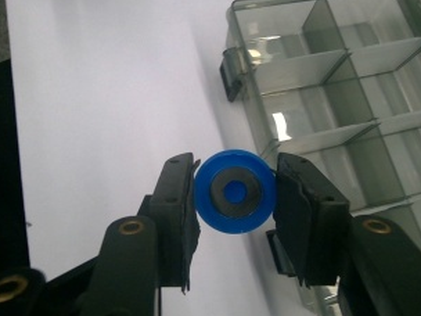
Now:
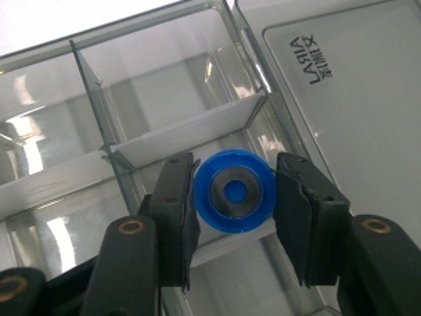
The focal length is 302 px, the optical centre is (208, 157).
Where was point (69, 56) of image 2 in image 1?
[311, 3]
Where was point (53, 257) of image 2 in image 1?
[273, 130]
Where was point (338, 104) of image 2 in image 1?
out of view
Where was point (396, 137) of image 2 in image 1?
out of view
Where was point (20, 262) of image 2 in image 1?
[252, 129]
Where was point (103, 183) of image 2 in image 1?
[304, 90]
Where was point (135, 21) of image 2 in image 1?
out of view
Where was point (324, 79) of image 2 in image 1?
out of view
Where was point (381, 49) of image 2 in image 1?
out of view
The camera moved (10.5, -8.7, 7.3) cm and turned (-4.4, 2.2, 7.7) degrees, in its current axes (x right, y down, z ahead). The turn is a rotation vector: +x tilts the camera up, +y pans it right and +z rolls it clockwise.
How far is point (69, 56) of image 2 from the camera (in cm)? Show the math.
Match in image 1: (311, 3)
Lens distortion: small
With the camera's turn undone = (311, 3) rotated by (4.4, -2.2, -7.7) degrees = (279, -38)
Shift in x = 279 - 69 = 210 px
Pixels from centre = 279 - 208 = 71 px
Depth = (focal length * move right - pixels from centre * move ahead) / shift = (302 * 10.5 - 71 * 7.3) / 210 = (3171 - 518.3) / 210 = 2652.7 / 210 = 12.6 cm
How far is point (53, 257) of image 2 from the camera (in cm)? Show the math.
Match in image 1: (273, 130)
Lens distortion: small
With the camera's turn undone = (273, 130) rotated by (4.4, -2.2, -7.7) degrees = (256, 99)
Shift in x = 256 - 53 = 203 px
Pixels from centre = 256 - 208 = 48 px
Depth = (focal length * move right - pixels from centre * move ahead) / shift = (302 * 10.5 - 48 * 7.3) / 203 = (3171 - 350.4) / 203 = 2820.6 / 203 = 13.9 cm
